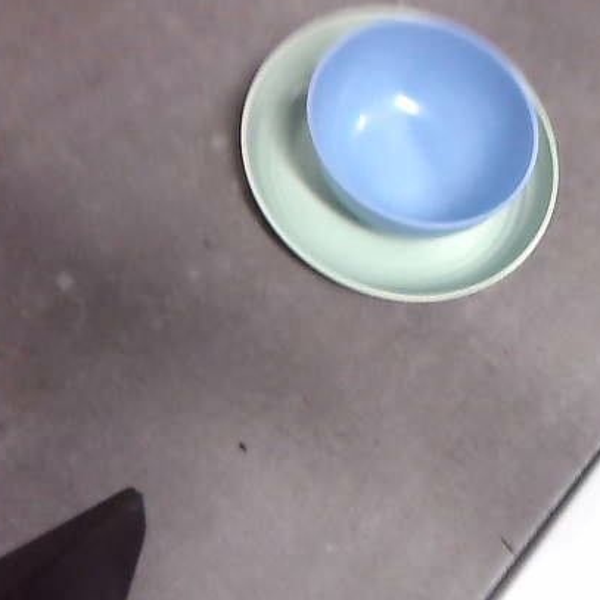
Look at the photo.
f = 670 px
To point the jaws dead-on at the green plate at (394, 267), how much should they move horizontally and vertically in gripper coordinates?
Left: 0.1 cm; down: 3.0 cm.
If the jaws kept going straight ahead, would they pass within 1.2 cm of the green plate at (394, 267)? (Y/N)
N.
